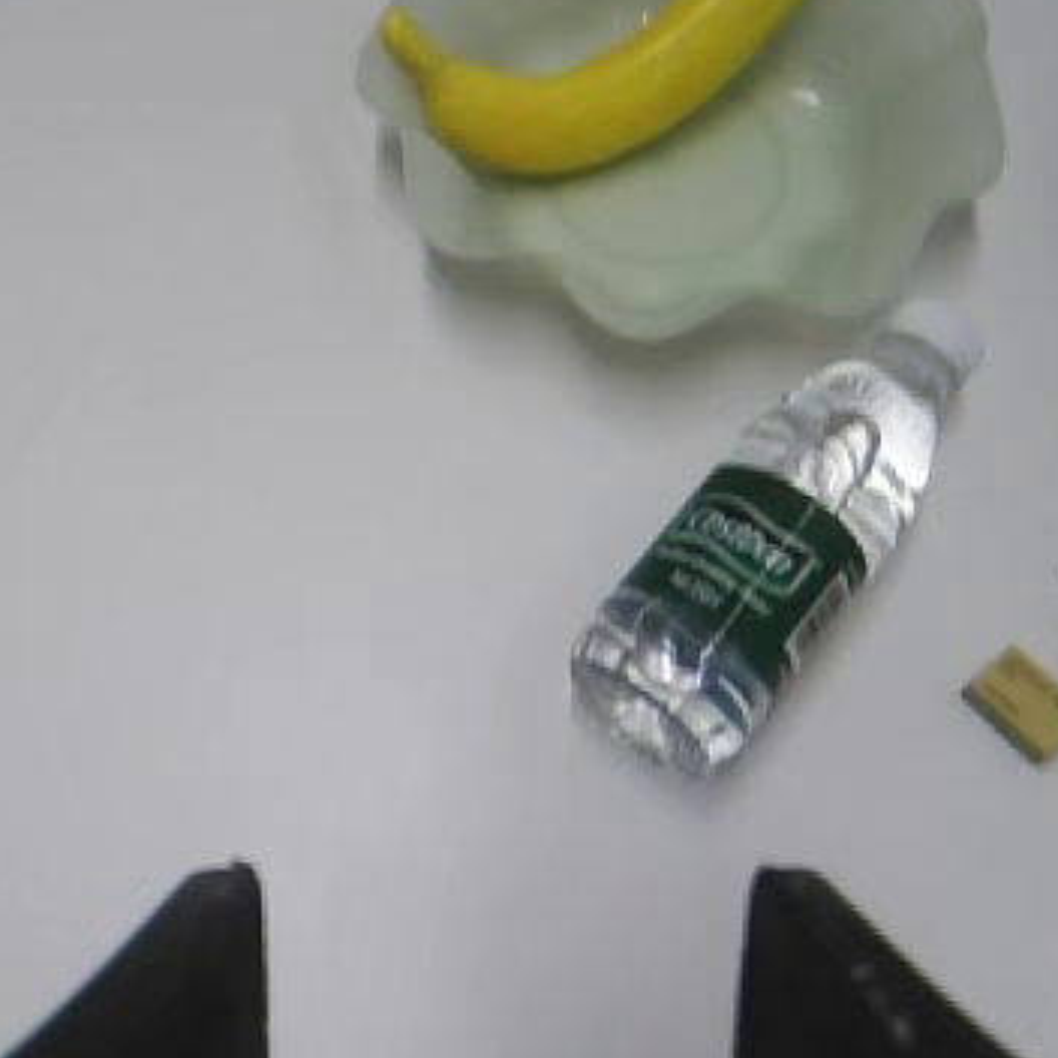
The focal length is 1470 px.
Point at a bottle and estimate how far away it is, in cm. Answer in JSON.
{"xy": [689, 653], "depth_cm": 42.2}
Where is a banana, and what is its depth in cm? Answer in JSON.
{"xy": [515, 121], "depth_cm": 51.8}
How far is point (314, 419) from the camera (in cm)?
51.4
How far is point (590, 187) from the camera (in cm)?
55.1
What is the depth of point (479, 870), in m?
0.451
